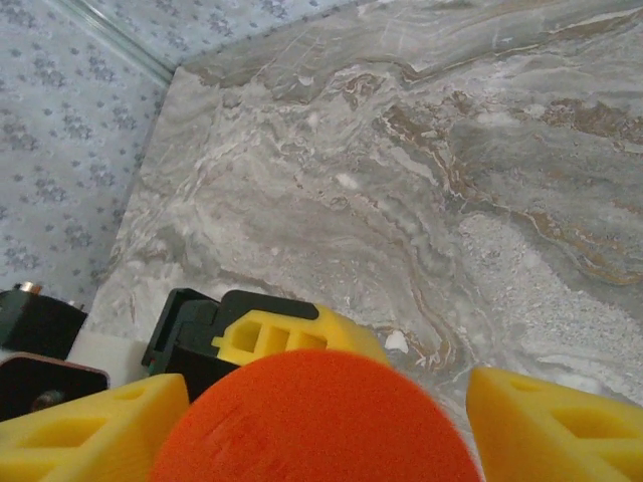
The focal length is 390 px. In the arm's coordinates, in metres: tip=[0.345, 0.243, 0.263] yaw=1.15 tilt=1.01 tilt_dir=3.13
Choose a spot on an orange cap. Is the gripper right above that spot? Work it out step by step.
Orange cap: pixel (302, 416)
Where the gripper would land: (327, 389)
Gap right in the image ≈ 0.014 m, after correcting for the viewing angle (in raw pixels, the point is left of the landing spot)
Gap up in the image ≈ -0.007 m
Image right, in the arm's axes = (cos(yaw), sin(yaw)) = (cos(1.15), sin(1.15)) = (0.408, 0.913)
Image up, in the arm's axes = (-sin(yaw), cos(yaw)) = (-0.913, 0.408)
Move = gap right * image right + gap up * image up = 0.014 * (0.408, 0.913) + (-0.007) * (-0.913, 0.408) = (0.012, 0.010) m
Target = tip + move = (0.345, 0.243) + (0.012, 0.010) = (0.357, 0.253) m
Distance to move = sqrt(0.012^2 + 0.010^2) = 0.016 m
Lined up (within 0.02 m)? 0.016 < 0.02, so yes
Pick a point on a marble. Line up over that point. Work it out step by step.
Marble: pixel (418, 168)
Where the gripper would land: (327, 389)
Gap right in the image ≈ -0.038 m, after correcting for the viewing angle (in raw pixels, the point is right of the landing spot)
Gap up in the image ≈ 0.221 m
Image right, in the arm's axes = (cos(yaw), sin(yaw)) = (cos(1.15), sin(1.15)) = (0.408, 0.913)
Image up, in the arm's axes = (-sin(yaw), cos(yaw)) = (-0.913, 0.408)
Move = gap right * image right + gap up * image up = -0.038 * (0.408, 0.913) + 0.221 * (-0.913, 0.408) = (-0.217, 0.055) m
Target = tip + move = (0.345, 0.243) + (-0.217, 0.055) = (0.128, 0.298) m
Distance to move = sqrt((-0.217)^2 + 0.055^2) = 0.224 m
Lined up before the move (within 0.02 m)? 0.224 >= 0.02, so no
